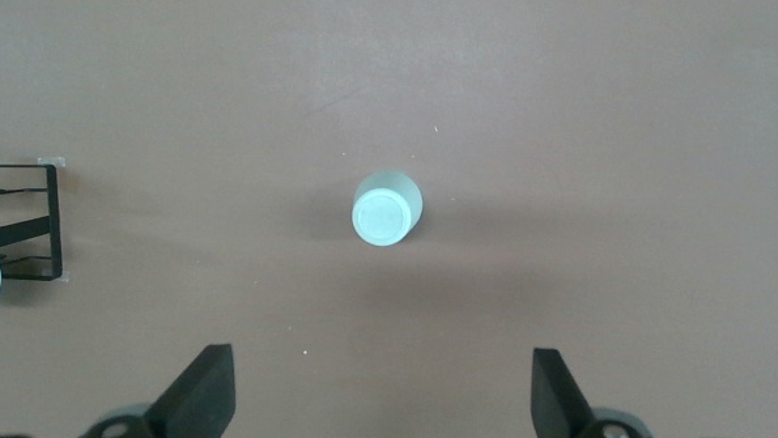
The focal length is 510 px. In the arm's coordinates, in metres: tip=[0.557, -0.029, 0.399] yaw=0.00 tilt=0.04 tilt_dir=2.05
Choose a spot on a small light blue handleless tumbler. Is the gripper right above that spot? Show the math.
Small light blue handleless tumbler: pixel (387, 199)
Where the gripper would land: (414, 208)
Gap right in the picture ≈ -0.025 m
Gap up in the picture ≈ 0.011 m
Picture right, in the arm's axes = (cos(yaw), sin(yaw)) = (cos(0.00), sin(0.00)) = (1.000, 0.000)
Picture up, in the arm's axes = (-sin(yaw), cos(yaw)) = (0.000, 1.000)
Move = gap right × picture right + gap up × picture up = -0.025 × (1.000, 0.000) + 0.011 × (0.000, 1.000) = (-0.025, 0.011) m
Target = tip + move = (0.557, -0.029) + (-0.025, 0.011) = (0.532, -0.018) m
Length of the move = √((-0.025)² + 0.011²) = 0.027 m
Lined up (within 0.02 m)? 0.027 ≥ 0.02, so no
